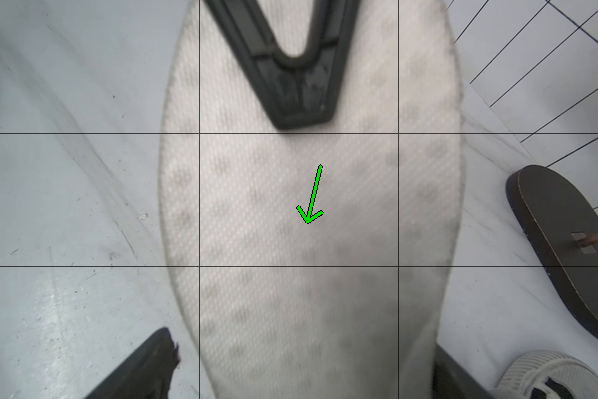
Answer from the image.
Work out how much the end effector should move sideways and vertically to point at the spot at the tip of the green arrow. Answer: Right: 0.5 centimetres, up: 5.0 centimetres
